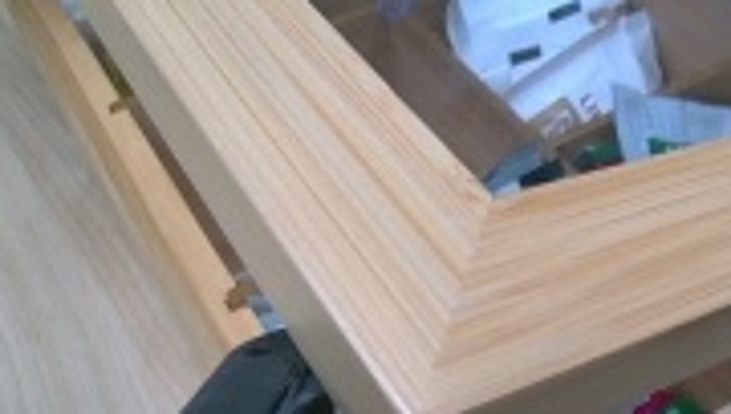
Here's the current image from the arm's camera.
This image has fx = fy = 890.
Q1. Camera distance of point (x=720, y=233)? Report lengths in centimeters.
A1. 9.5 cm

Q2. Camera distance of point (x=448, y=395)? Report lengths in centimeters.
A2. 7.7 cm

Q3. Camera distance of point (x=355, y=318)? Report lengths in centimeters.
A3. 8.5 cm

